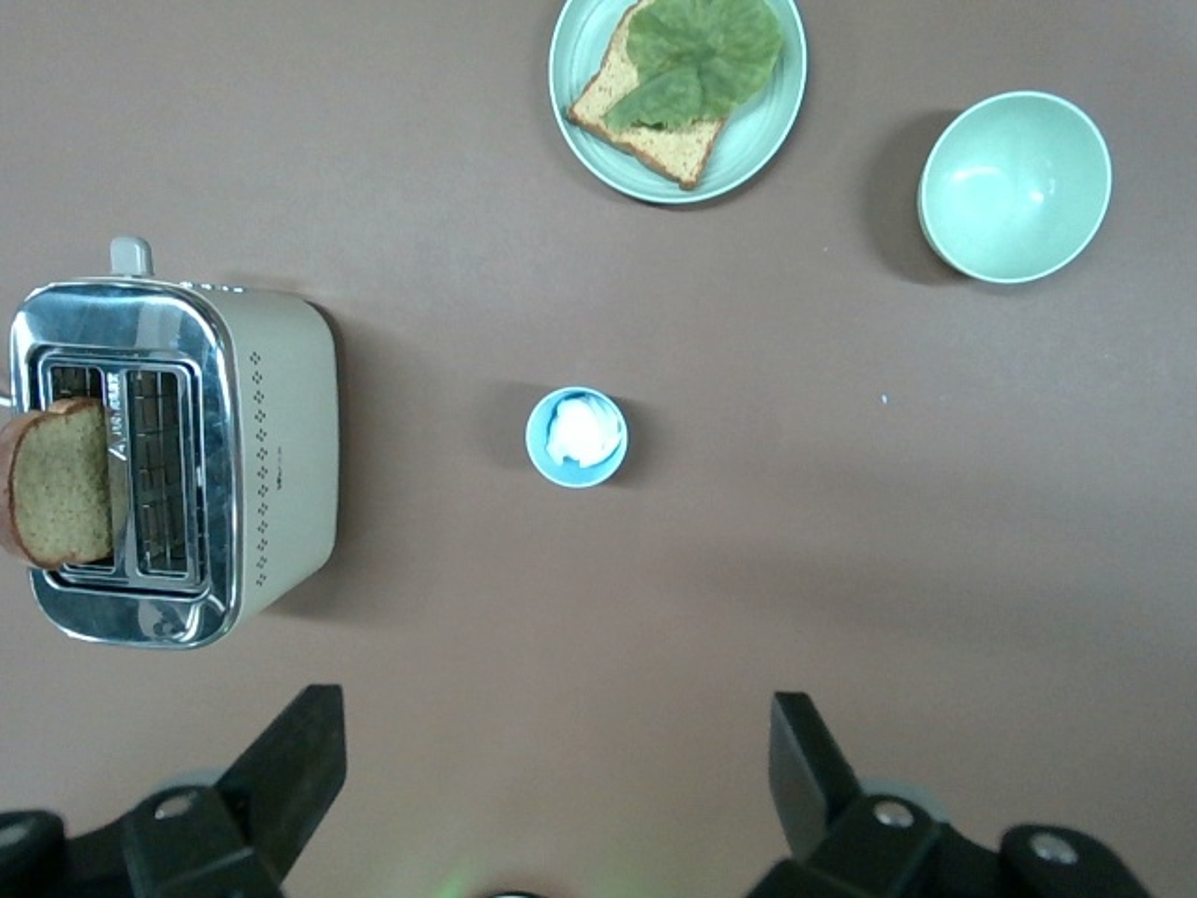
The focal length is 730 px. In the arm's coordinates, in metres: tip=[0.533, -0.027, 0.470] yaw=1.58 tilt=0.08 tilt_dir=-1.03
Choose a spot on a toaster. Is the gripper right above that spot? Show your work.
Toaster: at (214, 378)
Where the gripper would land: (629, 459)
Offset right in the picture ≈ -0.260 m
Offset up in the picture ≈ 0.079 m
Picture right, in the arm's axes = (cos(yaw), sin(yaw)) = (cos(1.58), sin(1.58)) = (-0.009, 1.000)
Picture up, in the arm's axes = (-sin(yaw), cos(yaw)) = (-1.000, -0.009)
Move = offset right × picture right + offset up × picture up = -0.260 × (-0.009, 1.000) + 0.079 × (-1.000, -0.009) = (-0.077, -0.261) m
Target = tip + move = (0.533, -0.027) + (-0.077, -0.261) = (0.456, -0.288) m
Distance to move = √((-0.077)² + (-0.261)²) = 0.272 m
Lined up (within 0.02 m)? 0.272 ≥ 0.02, so no
